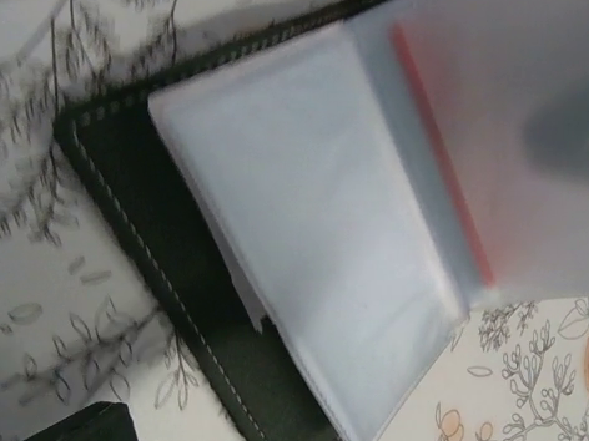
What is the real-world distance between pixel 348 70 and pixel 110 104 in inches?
2.23

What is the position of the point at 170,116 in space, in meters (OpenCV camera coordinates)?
(-0.023, -0.020, 0.110)

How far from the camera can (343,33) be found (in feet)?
0.463

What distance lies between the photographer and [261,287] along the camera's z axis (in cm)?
11.9

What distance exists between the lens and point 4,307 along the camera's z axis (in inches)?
4.35

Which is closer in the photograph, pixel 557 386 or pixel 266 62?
pixel 266 62

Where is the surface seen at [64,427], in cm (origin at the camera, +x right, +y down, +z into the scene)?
(-3.3, 3.1, 8.4)

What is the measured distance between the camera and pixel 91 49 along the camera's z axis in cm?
11.9

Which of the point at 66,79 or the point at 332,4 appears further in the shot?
the point at 332,4

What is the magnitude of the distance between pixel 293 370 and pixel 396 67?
86 millimetres

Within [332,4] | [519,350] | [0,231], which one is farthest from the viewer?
[519,350]

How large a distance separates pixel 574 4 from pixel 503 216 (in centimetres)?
6.2

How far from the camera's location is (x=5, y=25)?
112 millimetres

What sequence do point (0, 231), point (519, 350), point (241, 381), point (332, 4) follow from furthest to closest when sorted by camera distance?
1. point (519, 350)
2. point (332, 4)
3. point (241, 381)
4. point (0, 231)

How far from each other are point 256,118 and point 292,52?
2.2 cm

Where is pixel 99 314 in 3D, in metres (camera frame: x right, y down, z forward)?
(-0.040, 0.020, 0.119)

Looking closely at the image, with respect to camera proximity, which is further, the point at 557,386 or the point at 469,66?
the point at 557,386

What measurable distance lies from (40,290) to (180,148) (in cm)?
3.9

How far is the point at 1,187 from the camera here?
4.36 inches

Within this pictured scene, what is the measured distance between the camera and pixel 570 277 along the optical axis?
5.81 inches

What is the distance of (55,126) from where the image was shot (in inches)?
4.51

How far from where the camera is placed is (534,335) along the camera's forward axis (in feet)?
0.657

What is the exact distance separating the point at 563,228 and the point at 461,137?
39 mm
